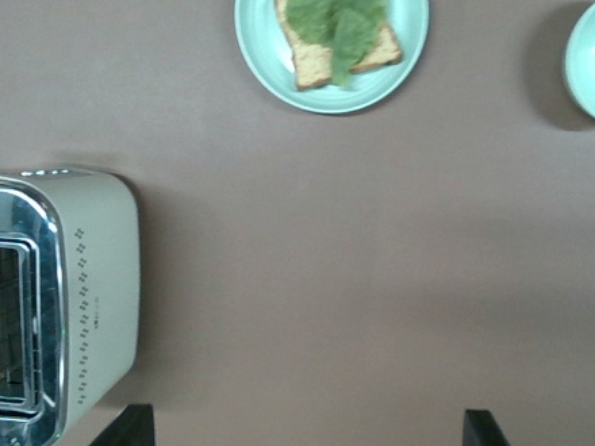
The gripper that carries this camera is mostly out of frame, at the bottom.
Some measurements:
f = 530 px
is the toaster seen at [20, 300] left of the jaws Yes.
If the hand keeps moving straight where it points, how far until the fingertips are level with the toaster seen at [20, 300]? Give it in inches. Around 11.1 inches.
